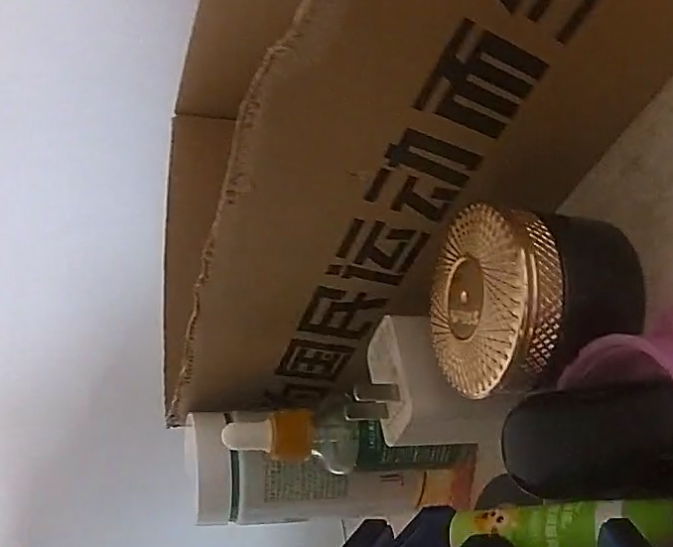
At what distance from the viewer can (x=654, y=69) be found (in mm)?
183

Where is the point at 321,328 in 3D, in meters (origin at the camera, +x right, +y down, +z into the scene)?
(-0.006, 0.020, 0.280)

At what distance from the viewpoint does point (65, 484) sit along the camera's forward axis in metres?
0.863

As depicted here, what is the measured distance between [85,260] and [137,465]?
0.989 feet

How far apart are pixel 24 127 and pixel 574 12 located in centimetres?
110.0

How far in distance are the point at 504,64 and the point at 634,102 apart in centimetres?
4.5

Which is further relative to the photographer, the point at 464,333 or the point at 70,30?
the point at 70,30

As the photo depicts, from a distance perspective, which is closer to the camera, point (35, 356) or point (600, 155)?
point (600, 155)

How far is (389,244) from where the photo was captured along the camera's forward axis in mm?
241

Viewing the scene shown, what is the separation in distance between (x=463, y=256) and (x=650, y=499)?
3.34 inches

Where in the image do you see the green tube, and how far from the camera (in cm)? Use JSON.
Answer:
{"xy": [561, 522], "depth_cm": 17.0}

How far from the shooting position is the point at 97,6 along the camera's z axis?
1.263 m

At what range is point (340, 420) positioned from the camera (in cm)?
27.5

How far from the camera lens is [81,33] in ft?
4.012

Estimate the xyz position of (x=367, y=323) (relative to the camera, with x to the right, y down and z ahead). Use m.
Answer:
(0.012, 0.019, 0.284)

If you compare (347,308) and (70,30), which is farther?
(70,30)

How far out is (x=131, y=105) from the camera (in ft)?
3.861

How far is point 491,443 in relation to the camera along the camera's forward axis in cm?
26.9
